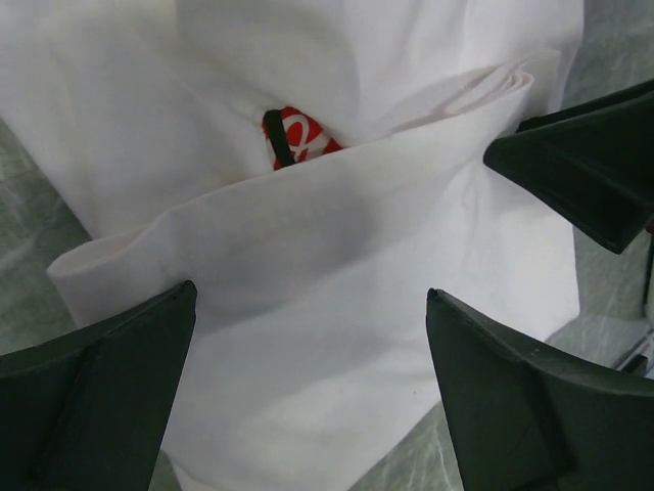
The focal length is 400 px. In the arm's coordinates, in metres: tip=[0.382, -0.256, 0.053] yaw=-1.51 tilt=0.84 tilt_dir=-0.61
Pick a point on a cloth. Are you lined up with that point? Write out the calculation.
Cloth: pixel (314, 258)
Where the gripper would land, going straight down: (277, 277)
Offset right in the picture ≈ 0.018 m
Offset up in the picture ≈ 0.005 m
Picture right, in the arm's axes = (cos(yaw), sin(yaw)) = (cos(-1.51), sin(-1.51)) = (0.061, -0.998)
Picture up, in the arm's axes = (-sin(yaw), cos(yaw)) = (0.998, 0.061)
Move = offset right × picture right + offset up × picture up = 0.018 × (0.061, -0.998) + 0.005 × (0.998, 0.061) = (0.006, -0.018) m
New position = tip + move = (0.382, -0.256) + (0.006, -0.018) = (0.388, -0.274) m
Distance to move = √(0.006² + (-0.018)²) = 0.019 m
Lined up (within 0.02 m)? 0.019 < 0.02, so yes
